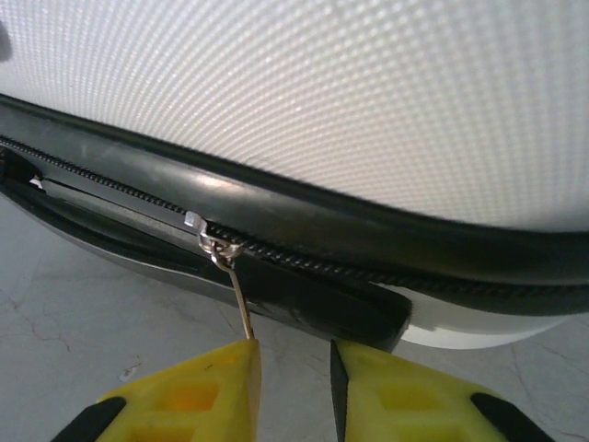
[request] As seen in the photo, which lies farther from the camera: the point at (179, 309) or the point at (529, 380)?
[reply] The point at (179, 309)
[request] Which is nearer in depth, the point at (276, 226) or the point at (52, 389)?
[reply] The point at (276, 226)
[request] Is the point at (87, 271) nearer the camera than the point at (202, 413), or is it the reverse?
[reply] The point at (202, 413)
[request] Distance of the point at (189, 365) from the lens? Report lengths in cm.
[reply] 7.6 centimetres
